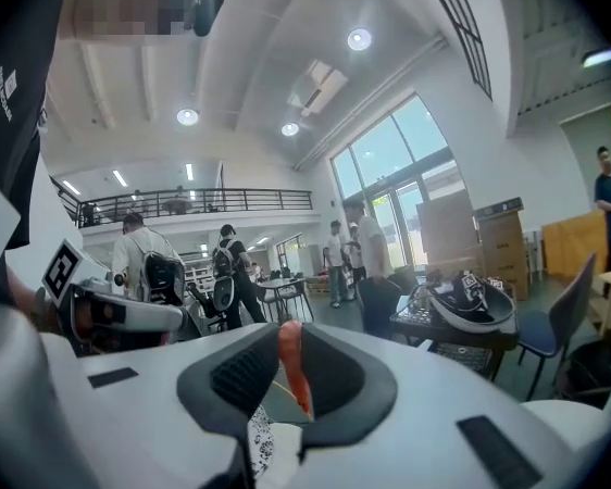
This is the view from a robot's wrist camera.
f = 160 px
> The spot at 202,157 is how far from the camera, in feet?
approximately 14.5 feet
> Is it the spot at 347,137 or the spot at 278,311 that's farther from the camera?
the spot at 347,137
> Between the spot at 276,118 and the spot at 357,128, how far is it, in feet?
approximately 8.5 feet
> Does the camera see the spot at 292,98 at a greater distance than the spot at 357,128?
no
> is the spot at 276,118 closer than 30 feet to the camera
yes
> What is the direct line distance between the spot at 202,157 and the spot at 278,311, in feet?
approximately 17.3 feet
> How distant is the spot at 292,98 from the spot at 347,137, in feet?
approximately 6.6 feet
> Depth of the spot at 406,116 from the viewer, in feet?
approximately 10.7 feet
